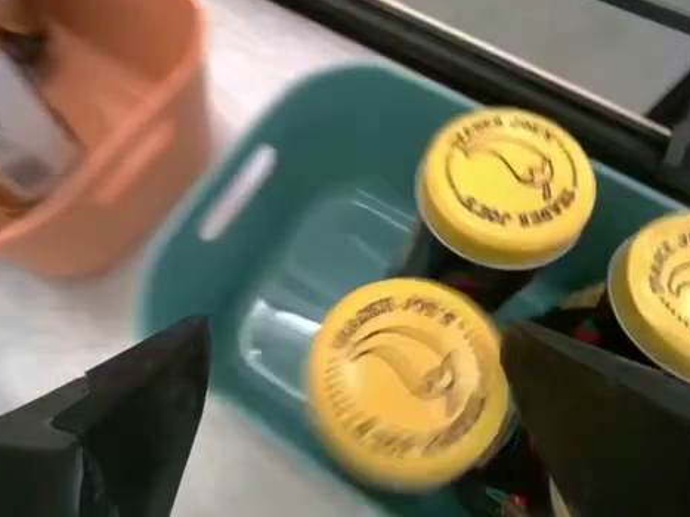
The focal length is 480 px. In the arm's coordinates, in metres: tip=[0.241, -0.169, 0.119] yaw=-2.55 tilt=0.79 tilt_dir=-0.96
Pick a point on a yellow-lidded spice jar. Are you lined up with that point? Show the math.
Yellow-lidded spice jar: at (405, 377)
Where the gripper would land if lowered vertically: (355, 351)
Gap right in the image ≈ 0.012 m
Gap up in the image ≈ -0.007 m
Image right, in the arm's axes = (cos(yaw), sin(yaw)) = (cos(-2.55), sin(-2.55)) = (-0.830, -0.558)
Image up, in the arm's axes = (-sin(yaw), cos(yaw)) = (0.558, -0.830)
Move = gap right · image right + gap up · image up = 0.012 · (-0.830, -0.558) + (-0.007) · (0.558, -0.830) = (-0.014, -0.001) m
New position = tip + move = (0.241, -0.169) + (-0.014, -0.001) = (0.227, -0.170) m
Length of the move = √((-0.014)² + (-0.001)²) = 0.014 m
Lined up (within 0.02 m)? 0.014 < 0.02, so yes
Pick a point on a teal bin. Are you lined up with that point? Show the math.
Teal bin: at (287, 231)
Where the gripper would land if lowered vertically: (355, 351)
Gap right in the image ≈ -0.026 m
Gap up in the image ≈ 0.084 m
Image right, in the arm's axes = (cos(yaw), sin(yaw)) = (cos(-2.55), sin(-2.55)) = (-0.830, -0.558)
Image up, in the arm's axes = (-sin(yaw), cos(yaw)) = (0.558, -0.830)
Move = gap right · image right + gap up · image up = -0.026 · (-0.830, -0.558) + 0.084 · (0.558, -0.830) = (0.068, -0.055) m
New position = tip + move = (0.241, -0.169) + (0.068, -0.055) = (0.309, -0.224) m
Length of the move = √(0.068² + (-0.055)²) = 0.087 m
Lined up (within 0.02 m)? 0.087 ≥ 0.02, so no
